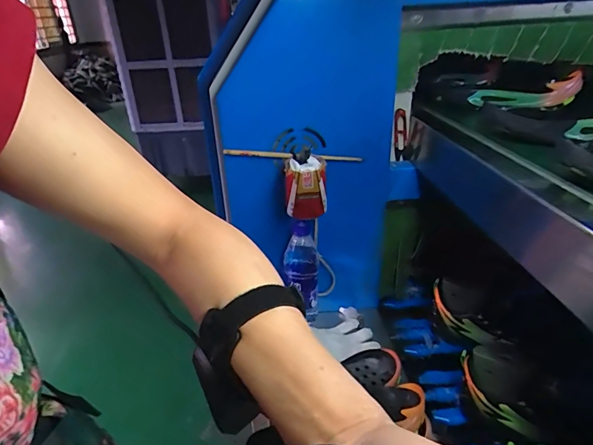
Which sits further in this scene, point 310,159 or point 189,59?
point 189,59

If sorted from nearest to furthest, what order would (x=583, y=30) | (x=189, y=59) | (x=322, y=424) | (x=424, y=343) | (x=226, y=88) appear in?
1. (x=322, y=424)
2. (x=583, y=30)
3. (x=424, y=343)
4. (x=226, y=88)
5. (x=189, y=59)

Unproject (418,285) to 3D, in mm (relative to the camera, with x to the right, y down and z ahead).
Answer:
(279, 143, 925)

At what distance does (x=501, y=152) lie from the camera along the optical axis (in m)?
0.524

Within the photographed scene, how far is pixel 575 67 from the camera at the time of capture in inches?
27.41

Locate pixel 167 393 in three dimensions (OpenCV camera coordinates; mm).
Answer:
(-191, 253, 591)

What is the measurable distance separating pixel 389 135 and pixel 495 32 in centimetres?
21.3

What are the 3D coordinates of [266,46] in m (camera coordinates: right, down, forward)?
(-0.056, -0.323, 0.737)

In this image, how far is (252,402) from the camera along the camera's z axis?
0.295m

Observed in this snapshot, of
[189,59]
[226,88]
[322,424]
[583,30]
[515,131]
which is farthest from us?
[189,59]

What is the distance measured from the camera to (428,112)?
72.3 cm

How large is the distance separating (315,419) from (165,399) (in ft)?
1.439

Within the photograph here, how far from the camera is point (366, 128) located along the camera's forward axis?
2.361 feet

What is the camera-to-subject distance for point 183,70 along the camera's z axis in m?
2.679

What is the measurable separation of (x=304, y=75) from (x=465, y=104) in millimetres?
296

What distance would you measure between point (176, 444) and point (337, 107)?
2.031 ft

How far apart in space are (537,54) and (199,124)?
243.3 cm

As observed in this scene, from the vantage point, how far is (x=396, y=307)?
0.872m

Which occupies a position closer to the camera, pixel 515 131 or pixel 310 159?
pixel 515 131

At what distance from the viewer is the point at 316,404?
232 mm

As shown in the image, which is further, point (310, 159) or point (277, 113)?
point (277, 113)

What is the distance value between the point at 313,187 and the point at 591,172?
33.9 centimetres

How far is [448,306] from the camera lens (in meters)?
0.761
